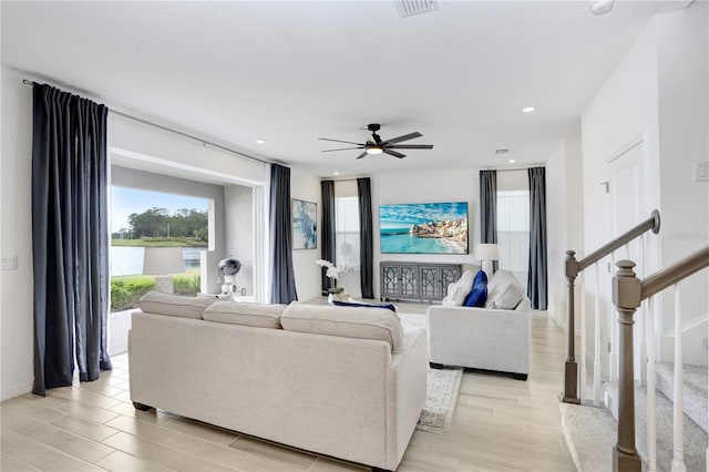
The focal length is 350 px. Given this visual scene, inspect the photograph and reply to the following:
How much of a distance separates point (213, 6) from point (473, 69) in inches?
76.5

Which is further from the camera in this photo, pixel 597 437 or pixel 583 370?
pixel 583 370

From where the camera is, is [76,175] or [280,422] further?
[76,175]

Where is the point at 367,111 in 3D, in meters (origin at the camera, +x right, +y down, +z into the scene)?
(0.14, -1.33, 3.71)

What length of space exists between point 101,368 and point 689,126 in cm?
513

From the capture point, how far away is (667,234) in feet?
7.02

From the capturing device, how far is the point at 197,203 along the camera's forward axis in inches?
270

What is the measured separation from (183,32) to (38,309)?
2.55 meters

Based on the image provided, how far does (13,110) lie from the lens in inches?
112

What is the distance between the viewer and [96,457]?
2.08 meters

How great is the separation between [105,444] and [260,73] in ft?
9.35

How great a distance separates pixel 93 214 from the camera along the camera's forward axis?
328 cm

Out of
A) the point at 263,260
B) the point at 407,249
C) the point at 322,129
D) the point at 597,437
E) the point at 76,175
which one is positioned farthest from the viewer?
the point at 407,249

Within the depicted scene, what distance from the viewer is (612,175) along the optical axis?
2.95 metres

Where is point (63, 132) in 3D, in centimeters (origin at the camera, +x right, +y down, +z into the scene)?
(-257, -91, 305)

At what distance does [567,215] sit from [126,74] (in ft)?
16.9

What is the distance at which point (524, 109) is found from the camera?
3.67 metres

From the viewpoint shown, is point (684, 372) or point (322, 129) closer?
point (684, 372)

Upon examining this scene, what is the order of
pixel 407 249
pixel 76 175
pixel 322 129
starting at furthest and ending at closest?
pixel 407 249, pixel 322 129, pixel 76 175

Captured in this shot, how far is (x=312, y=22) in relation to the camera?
2170mm

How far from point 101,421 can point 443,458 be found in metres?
2.38

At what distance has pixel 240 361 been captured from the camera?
216 centimetres

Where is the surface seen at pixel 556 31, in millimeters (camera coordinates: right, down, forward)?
(1326, -1340, 2270)
